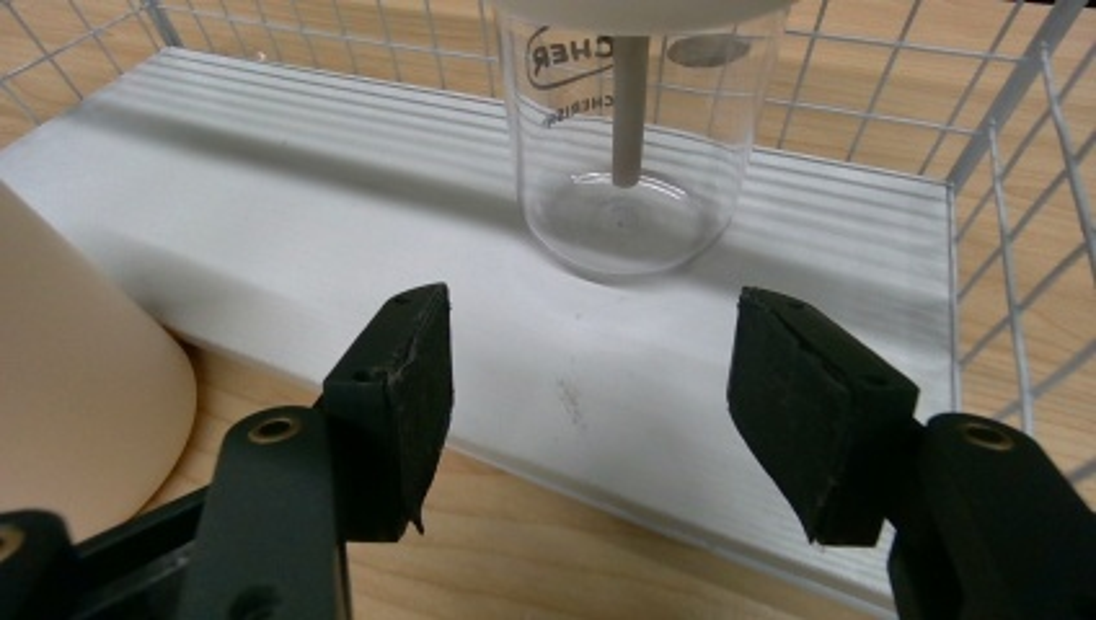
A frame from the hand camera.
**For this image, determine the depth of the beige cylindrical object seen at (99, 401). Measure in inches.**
5.6 inches.

